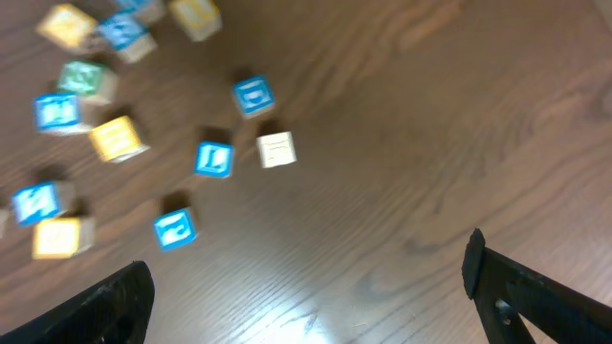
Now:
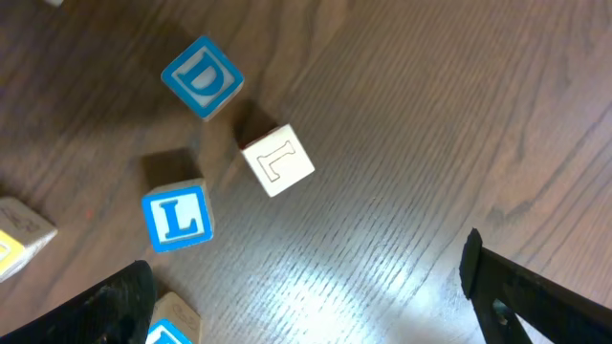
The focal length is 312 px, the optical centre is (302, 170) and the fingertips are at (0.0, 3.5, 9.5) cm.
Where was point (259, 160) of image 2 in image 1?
[265, 145]
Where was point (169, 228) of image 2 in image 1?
[208, 162]
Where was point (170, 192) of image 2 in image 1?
[216, 144]
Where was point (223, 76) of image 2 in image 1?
[265, 96]
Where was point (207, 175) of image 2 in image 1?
[236, 147]
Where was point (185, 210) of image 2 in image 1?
[219, 156]
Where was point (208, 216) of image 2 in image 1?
[230, 164]
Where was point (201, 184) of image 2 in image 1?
[232, 148]
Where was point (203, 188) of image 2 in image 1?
[232, 149]
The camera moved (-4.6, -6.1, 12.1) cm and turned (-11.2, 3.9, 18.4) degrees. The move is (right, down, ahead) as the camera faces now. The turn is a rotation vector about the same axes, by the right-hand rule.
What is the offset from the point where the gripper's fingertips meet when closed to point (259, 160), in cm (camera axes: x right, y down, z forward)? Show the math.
In image 1: (265, 145)
Lens distortion: small
Without the rotation = (265, 145) rotated by (11.2, -3.9, -18.4) degrees = (226, 100)
Shift in y = 100 - 160 = -60 px
Pixels from centre = 100 - 170 = -70 px
Depth = (focal length · move down - pixels from centre · move ahead) / shift = (312 · (-6.1) - (-70) · 12.1) / (-60) = (-1903.2 - (-847)) / (-60) = -1056.2 / (-60) = 17.6 cm
Right of the camera = (x - centre x) · depth / focal length = (259 - 302) · 17.6 / 312 = -2.4 cm
Down from the camera = (y - centre y) · depth / focal length = (160 - 170) · 17.6 / 312 = -0.6 cm
From the fingertips = (right, down, depth) - fingertips = (-2.4, -0.6, 17.6) - (0.0, 3.5, 9.5) = (-2.4, -4.1, 8.1) cm
Between the fingers? no
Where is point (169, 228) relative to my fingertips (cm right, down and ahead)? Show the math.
In image 1: (208, 162)
Lens distortion: small
Without the rotation = (208, 162) rotated by (11.2, -3.9, -18.4) degrees = (175, 135)
Shift in y = 135 - 228 = -93 px
Pixels from centre = 135 - 170 = -35 px
Depth = (focal length · move down - pixels from centre · move ahead) / shift = (312 · (-6.1) - (-35) · 12.1) / (-93) = (-1903.2 - (-423.5)) / (-93) = -1479.7 / (-93) = 15.9 cm
Right of the camera = (x - centre x) · depth / focal length = (169 - 302) · 15.9 / 312 = -6.8 cm
Down from the camera = (y - centre y) · depth / focal length = (228 - 170) · 15.9 / 312 = 3.0 cm
From the fingertips = (right, down, depth) - fingertips = (-6.8, 3.0, 15.9) - (0.0, 3.5, 9.5) = (-6.8, -0.5, 6.4) cm
Between the fingers? no
